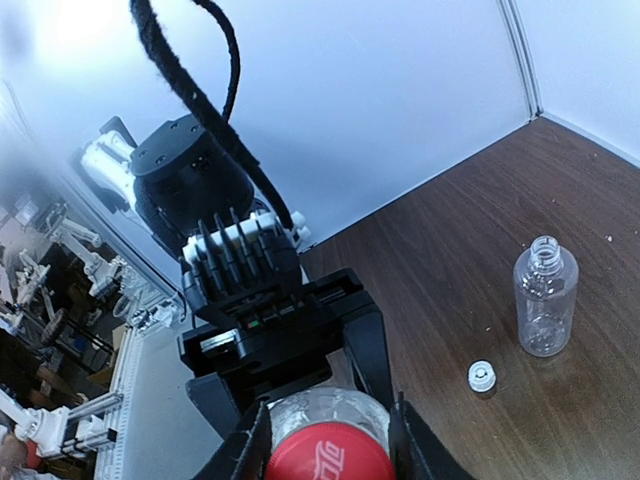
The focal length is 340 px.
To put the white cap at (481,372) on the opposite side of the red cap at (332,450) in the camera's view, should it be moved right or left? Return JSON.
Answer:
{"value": "left"}
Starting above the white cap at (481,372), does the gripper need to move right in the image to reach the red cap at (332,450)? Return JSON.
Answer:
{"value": "no"}
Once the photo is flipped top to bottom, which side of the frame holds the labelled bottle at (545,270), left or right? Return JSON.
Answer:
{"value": "right"}
